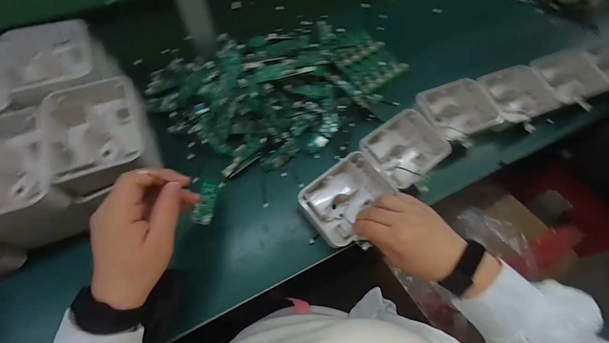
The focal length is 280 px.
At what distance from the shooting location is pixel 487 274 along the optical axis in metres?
0.317

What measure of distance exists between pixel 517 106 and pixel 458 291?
0.403 m

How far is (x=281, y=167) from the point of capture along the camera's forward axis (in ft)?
1.490

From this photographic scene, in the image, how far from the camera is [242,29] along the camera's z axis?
51.7cm

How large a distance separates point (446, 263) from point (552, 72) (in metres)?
0.491

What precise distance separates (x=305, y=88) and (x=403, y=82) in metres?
0.568

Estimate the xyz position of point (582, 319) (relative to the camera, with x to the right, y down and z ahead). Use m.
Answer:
(0.275, 0.146, 0.274)

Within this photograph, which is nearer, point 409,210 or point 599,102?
point 409,210

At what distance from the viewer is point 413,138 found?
0.473m

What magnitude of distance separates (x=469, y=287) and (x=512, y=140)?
0.326 meters

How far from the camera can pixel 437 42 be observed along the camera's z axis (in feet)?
2.691

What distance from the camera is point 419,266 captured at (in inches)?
12.95

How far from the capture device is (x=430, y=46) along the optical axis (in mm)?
834

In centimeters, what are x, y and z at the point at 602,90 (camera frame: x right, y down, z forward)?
(58.0, -15.7, 53.9)

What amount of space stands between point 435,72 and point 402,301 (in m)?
0.666

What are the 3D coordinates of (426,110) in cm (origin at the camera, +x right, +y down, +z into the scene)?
(21.0, -10.5, 47.6)

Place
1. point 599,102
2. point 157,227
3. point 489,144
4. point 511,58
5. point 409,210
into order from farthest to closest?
point 511,58 → point 599,102 → point 489,144 → point 409,210 → point 157,227

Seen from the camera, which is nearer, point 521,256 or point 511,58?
point 521,256

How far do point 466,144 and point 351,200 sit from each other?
0.682ft

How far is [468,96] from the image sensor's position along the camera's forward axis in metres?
0.503

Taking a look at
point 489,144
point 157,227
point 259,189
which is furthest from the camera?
point 489,144

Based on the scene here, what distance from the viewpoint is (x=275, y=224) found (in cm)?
42.4

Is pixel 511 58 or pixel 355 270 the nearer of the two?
pixel 355 270
